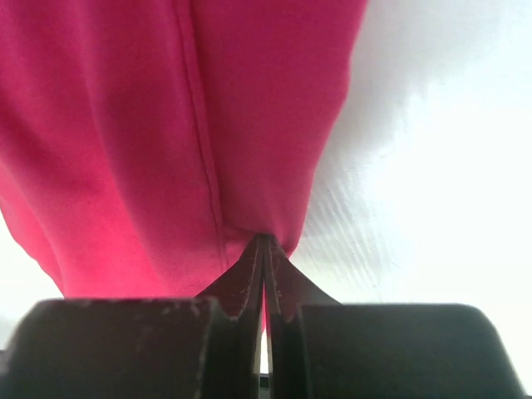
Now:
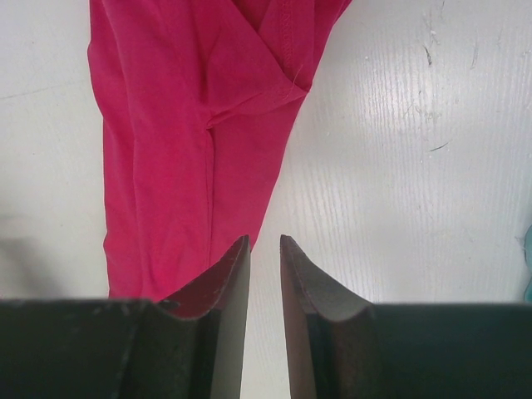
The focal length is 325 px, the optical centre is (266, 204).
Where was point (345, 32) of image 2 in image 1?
out of view
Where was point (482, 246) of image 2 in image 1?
out of view
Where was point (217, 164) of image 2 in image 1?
out of view
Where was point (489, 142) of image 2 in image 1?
out of view
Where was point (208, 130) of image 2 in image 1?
out of view
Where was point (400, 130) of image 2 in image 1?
out of view
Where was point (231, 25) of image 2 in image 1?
out of view
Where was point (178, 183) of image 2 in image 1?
out of view
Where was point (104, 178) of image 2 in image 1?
out of view
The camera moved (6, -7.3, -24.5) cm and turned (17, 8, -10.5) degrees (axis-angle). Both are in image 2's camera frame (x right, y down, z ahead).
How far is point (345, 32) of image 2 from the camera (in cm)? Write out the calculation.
Match in image 1: out of view, so can't triangulate
Depth by eye ~ 23.0 cm
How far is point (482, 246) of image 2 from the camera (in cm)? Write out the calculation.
Match in image 1: out of view, so can't triangulate
Depth by eye ~ 27.7 cm
